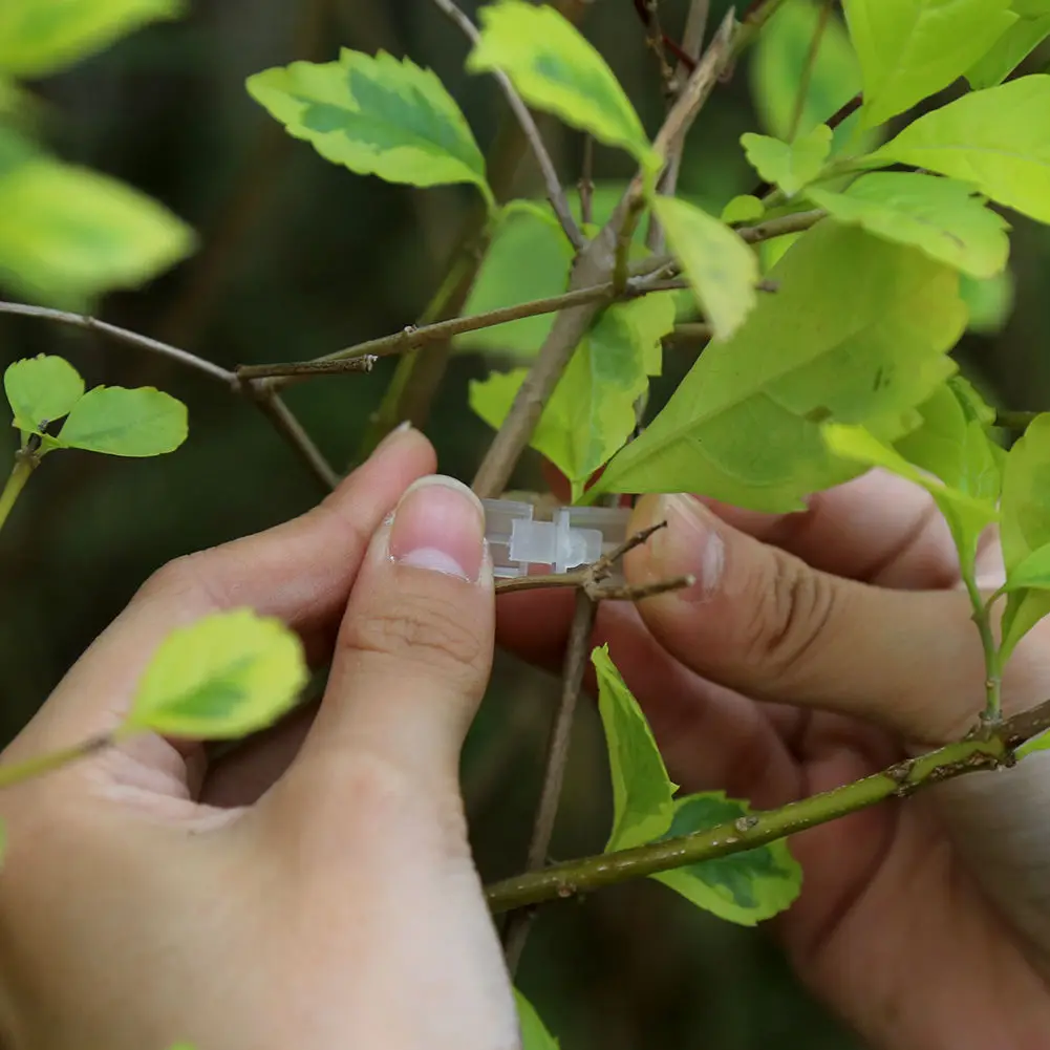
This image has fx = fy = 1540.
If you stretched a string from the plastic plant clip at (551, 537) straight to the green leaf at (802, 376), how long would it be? 0.067 meters
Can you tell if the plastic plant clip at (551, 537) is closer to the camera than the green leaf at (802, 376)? no
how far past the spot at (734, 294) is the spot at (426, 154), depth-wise 0.074 meters
